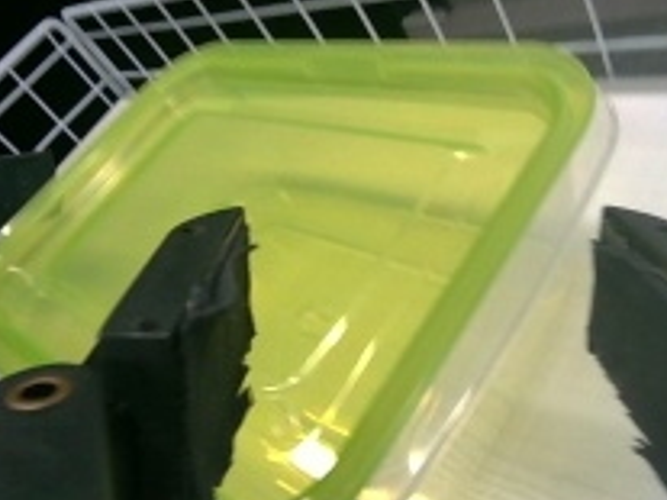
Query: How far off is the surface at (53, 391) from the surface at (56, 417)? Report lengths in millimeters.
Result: ~6 millimeters
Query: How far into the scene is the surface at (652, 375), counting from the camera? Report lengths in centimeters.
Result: ~8.1 centimeters
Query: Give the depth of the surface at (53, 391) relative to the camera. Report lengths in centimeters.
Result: ~7.6 centimeters
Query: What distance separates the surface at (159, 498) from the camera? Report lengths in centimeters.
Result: ~8.0 centimeters
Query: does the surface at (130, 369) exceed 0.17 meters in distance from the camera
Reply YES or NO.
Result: NO
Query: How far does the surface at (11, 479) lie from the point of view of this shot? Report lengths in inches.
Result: ~2.5 inches
